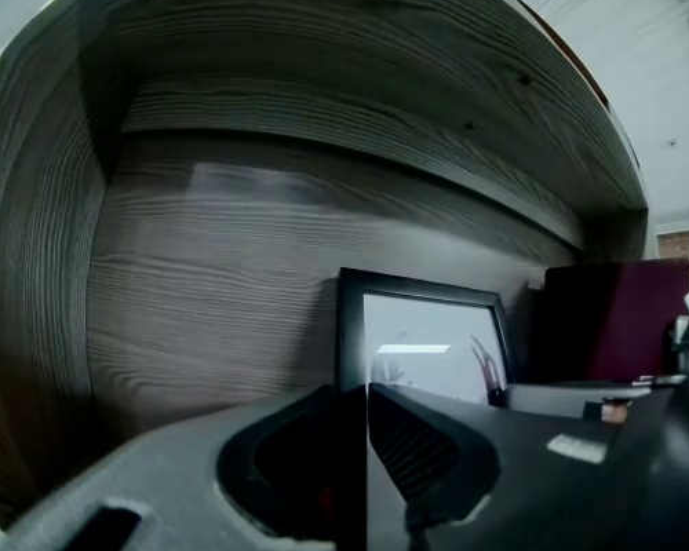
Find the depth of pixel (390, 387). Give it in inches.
Around 3.9 inches

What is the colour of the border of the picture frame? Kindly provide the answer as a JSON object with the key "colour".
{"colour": "black"}

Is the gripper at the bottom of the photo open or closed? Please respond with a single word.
Closed

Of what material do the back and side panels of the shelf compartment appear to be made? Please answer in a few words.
Wood or wood-effect board

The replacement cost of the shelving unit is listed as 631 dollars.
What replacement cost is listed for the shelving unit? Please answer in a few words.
631 dollars

